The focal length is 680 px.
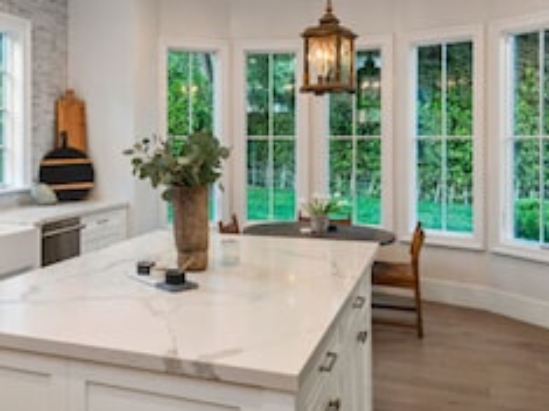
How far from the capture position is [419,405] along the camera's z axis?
385 cm

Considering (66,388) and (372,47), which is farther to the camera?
(372,47)

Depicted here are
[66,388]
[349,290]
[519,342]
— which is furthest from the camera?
[519,342]

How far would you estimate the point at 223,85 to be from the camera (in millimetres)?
6644

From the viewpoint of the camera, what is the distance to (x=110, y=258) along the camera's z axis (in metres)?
2.87

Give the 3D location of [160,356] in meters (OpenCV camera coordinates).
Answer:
(-0.28, 0.36, 1.57)

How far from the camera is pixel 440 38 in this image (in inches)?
247

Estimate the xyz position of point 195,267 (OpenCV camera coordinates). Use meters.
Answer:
(-0.32, 0.24, 2.63)

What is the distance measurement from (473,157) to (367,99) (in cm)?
111

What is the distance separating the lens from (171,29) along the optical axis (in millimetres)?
6361

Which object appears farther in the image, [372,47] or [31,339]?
[372,47]

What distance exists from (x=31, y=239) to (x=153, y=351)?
2.97 meters

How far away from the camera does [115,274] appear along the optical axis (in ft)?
8.30

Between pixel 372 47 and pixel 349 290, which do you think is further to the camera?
pixel 372 47

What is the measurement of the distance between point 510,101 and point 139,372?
5103mm

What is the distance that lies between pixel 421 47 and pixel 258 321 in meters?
5.05

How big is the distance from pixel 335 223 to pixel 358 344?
296 cm

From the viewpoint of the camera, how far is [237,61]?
6658mm

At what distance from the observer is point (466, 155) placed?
6265 millimetres

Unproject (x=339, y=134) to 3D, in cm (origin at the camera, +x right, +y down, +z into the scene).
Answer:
(60, -68, 666)

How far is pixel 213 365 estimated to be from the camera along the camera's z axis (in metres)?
1.53

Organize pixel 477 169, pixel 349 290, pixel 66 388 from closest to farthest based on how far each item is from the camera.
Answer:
pixel 66 388
pixel 349 290
pixel 477 169

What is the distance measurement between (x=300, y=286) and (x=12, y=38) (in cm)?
395
